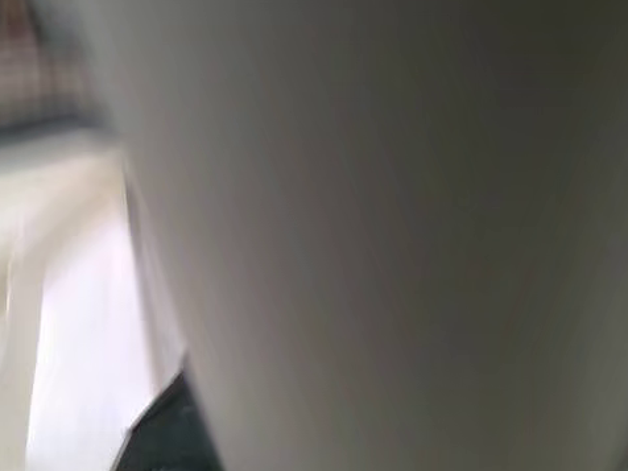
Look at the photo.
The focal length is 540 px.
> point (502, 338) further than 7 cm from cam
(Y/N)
N
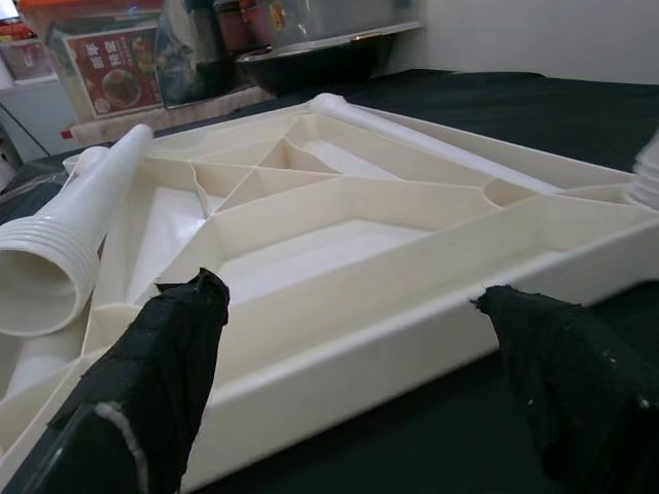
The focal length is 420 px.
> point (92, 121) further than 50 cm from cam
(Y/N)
Y
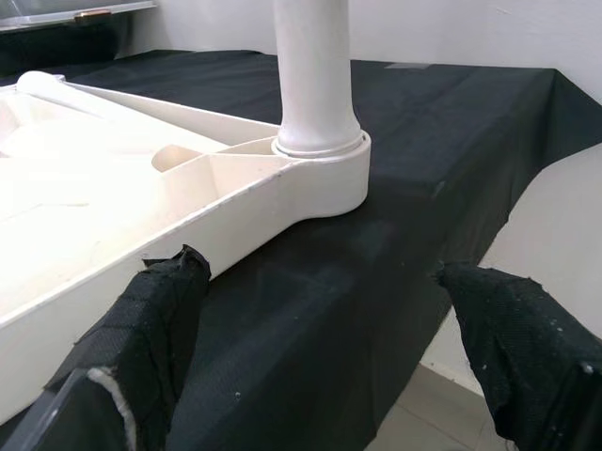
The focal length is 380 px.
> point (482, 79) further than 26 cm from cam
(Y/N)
Y
